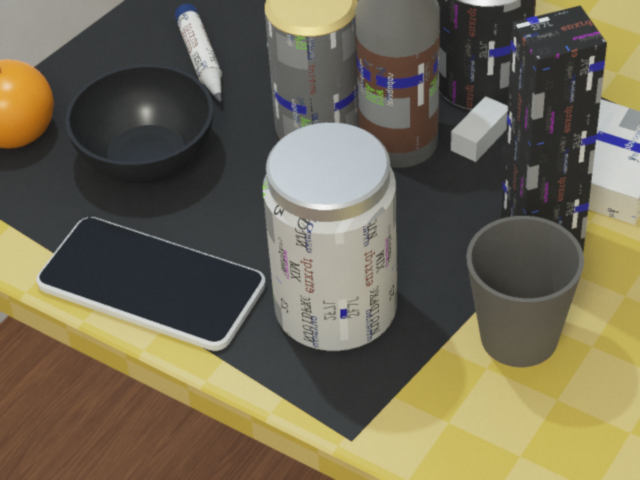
Going straight from the can at 312,62 to the box at 553,118 covers 201 millimeters.
From the viewpoint of this photo, point 327,31 is 1116 millimeters away.
Of point 562,271 and the marker at 199,48, the one sitting further away is the marker at 199,48.
The camera sees the cup at 523,272 at a depth of 1069 millimeters.
The box at 553,118 has a depth from the camera of 1011 millimeters.
The camera sees the can at 312,62 at a depth of 1133 millimeters.
The 3D distance between point 327,31 and point 283,127 comes to 105 millimeters.
The estimated distance from the marker at 199,48 to point 189,289 is 244 millimeters.
